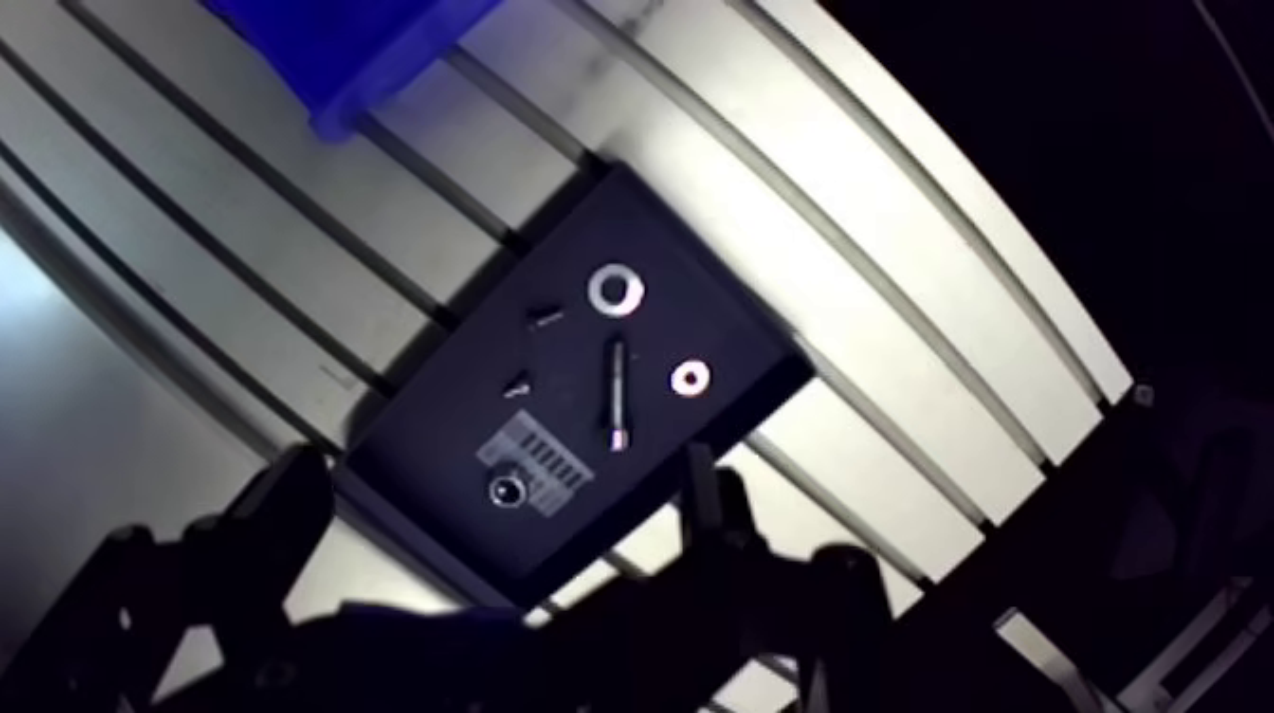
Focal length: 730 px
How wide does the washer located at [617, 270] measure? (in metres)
The washer located at [617, 270] is approximately 0.025 metres in width.
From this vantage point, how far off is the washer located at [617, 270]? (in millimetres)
The washer located at [617, 270] lies at roughly 321 millimetres from the camera.
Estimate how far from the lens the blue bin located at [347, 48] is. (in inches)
Along the camera's viewing axis, the blue bin located at [347, 48] is 11.4 inches out.
